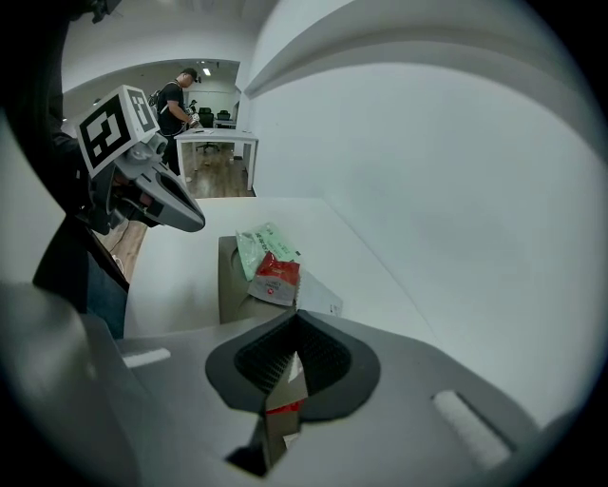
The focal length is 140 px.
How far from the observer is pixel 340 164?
50.0 cm

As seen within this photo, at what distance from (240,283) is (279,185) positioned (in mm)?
986

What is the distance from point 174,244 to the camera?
10.08 inches

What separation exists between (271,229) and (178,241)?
0.223 m

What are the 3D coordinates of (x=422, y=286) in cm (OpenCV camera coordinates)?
(30.9, 12.0, 29.4)

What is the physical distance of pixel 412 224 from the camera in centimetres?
31.0

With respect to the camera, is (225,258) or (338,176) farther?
(338,176)

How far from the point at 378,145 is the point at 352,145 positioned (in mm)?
106

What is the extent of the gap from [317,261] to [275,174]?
1003mm

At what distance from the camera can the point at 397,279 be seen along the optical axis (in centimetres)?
35.7

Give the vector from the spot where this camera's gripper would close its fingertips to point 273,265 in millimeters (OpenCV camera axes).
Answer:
(-35, -15, 99)

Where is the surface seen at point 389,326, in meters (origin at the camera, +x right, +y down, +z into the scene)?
(0.191, 0.188, 0.254)

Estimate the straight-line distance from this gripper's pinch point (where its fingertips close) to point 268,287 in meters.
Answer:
0.090

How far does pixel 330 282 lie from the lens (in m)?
0.307

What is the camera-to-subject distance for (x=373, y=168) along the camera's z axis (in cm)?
38.4

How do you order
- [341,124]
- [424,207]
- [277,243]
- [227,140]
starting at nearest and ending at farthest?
1. [277,243]
2. [424,207]
3. [341,124]
4. [227,140]

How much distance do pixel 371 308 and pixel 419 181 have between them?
12.70 inches

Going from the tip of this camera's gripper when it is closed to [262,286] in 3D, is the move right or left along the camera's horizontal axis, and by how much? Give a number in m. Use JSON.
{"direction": "left", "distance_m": 0.046}

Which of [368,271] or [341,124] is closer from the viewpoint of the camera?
[368,271]

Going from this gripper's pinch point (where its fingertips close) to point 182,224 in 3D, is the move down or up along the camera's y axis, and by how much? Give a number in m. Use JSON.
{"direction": "up", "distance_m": 0.073}

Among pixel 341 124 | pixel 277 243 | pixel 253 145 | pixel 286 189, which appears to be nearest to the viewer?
pixel 277 243

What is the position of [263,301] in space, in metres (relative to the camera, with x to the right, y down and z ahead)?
(-0.049, 0.080, 0.175)

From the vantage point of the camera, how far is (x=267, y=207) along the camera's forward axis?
1.476 feet

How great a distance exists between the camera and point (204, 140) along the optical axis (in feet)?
4.139

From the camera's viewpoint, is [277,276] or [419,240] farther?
[419,240]

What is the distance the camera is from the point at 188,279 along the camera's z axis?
0.221 metres

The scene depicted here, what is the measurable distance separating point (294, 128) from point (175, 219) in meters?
0.919
